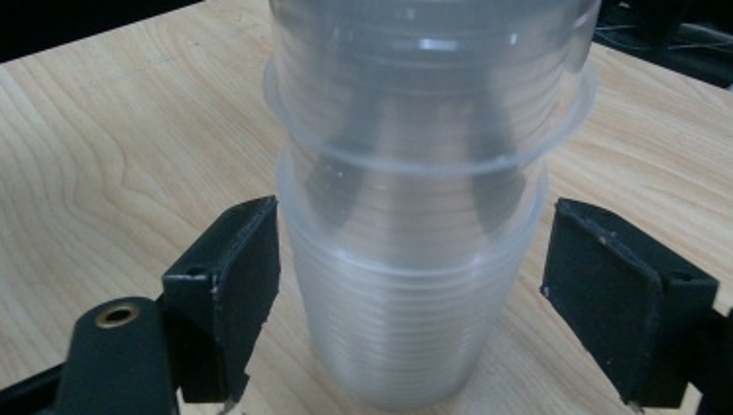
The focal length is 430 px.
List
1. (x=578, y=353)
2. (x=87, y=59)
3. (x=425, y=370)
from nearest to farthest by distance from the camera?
(x=425, y=370) → (x=578, y=353) → (x=87, y=59)

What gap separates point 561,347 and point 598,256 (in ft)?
0.366

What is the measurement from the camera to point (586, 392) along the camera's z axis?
0.534 feet

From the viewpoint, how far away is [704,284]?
0.216 feet

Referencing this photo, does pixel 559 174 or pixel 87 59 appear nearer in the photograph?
pixel 559 174

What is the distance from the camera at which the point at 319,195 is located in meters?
0.095

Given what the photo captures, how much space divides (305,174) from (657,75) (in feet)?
1.110

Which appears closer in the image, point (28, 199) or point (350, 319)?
point (350, 319)

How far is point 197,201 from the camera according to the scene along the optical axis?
0.232 metres

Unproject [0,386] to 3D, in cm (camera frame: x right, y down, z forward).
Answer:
(-14.0, 6.9, 16.5)

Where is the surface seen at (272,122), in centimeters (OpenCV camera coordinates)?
(-6.1, -5.5, 27.9)

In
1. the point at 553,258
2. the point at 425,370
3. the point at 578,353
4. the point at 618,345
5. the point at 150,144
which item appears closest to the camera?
the point at 618,345

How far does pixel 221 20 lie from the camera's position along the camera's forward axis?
1.257 feet

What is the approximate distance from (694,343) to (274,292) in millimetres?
81

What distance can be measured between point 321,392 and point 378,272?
0.092 metres

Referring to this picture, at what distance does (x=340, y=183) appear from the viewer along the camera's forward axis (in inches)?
3.48

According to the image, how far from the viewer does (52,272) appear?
0.200 meters

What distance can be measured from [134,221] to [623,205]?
0.261 m

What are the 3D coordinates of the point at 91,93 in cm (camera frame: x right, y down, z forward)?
(-19.6, -8.1, 30.4)

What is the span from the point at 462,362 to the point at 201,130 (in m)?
0.216

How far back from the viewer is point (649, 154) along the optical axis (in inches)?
10.20

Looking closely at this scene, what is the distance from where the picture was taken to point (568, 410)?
0.520ft

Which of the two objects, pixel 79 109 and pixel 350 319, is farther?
pixel 79 109
